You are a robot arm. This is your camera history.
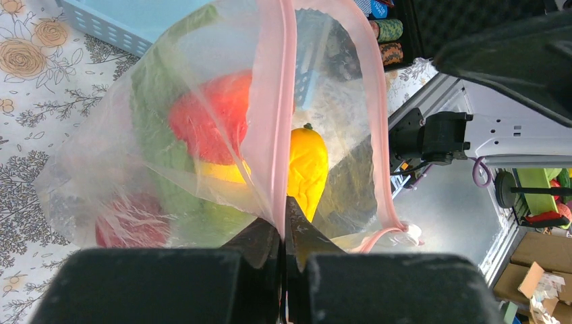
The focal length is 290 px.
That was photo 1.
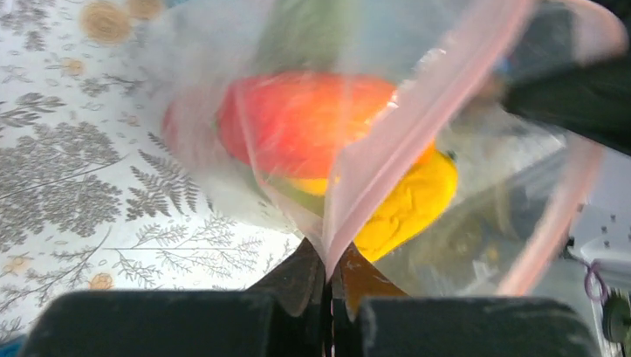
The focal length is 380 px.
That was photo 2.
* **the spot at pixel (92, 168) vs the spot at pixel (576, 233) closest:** spot at pixel (92, 168)
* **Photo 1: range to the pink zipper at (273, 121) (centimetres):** 11
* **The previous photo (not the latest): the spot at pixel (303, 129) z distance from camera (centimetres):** 22
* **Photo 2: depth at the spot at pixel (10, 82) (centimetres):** 33
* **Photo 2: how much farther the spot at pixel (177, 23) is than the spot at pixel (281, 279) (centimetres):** 31
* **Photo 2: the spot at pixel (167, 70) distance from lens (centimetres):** 39
